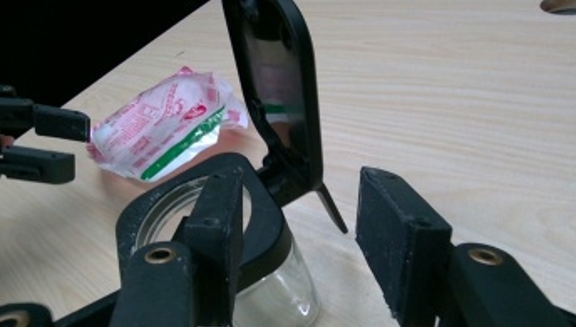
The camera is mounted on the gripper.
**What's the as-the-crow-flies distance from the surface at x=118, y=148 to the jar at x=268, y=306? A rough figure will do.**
20cm

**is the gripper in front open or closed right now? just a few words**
it's open

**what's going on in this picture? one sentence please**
a gripper's black fingers are over a light wooden table with a clear glass jar whose black flip lid is up, next to a crinkly pink and white packet, and another black gripper pokes in from the left.

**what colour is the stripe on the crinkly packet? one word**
green

